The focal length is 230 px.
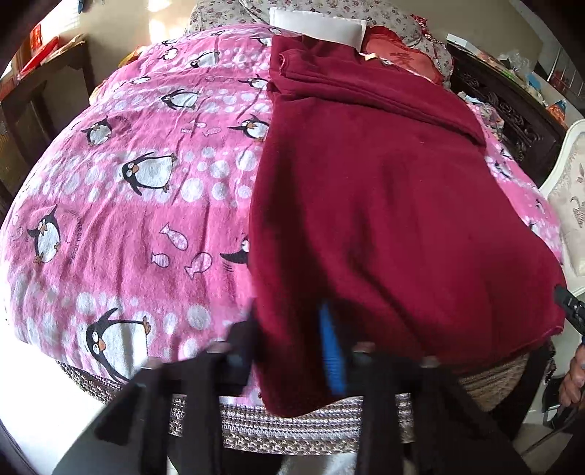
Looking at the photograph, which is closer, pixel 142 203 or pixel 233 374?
pixel 233 374

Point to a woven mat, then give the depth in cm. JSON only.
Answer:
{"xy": [292, 423], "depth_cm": 10.5}

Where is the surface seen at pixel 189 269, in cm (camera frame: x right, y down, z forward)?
(-6.4, 1.5, 13.1)

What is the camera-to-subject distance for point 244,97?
243 mm

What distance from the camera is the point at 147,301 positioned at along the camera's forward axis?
0.114 metres

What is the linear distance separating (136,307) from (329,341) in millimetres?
113

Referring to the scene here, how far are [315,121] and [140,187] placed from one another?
181mm

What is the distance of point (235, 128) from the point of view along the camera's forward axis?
0.202m

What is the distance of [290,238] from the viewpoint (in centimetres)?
13.8

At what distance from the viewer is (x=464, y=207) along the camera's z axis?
176 millimetres

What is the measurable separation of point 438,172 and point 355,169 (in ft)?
0.352

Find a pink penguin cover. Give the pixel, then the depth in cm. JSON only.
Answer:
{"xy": [146, 219], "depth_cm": 13.9}

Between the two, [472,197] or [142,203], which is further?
[472,197]

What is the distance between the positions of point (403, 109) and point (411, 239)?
0.730 ft

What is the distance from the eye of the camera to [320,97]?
0.241 metres

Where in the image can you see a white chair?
(570,204)

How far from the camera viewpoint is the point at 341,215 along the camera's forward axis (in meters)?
0.154

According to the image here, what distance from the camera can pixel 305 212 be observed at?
0.153 metres

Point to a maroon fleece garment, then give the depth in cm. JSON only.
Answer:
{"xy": [383, 201], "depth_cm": 16.5}

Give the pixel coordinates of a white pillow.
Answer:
(318, 25)

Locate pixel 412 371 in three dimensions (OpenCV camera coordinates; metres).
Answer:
(0.043, 0.044, 0.061)

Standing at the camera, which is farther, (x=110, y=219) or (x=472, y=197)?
(x=472, y=197)
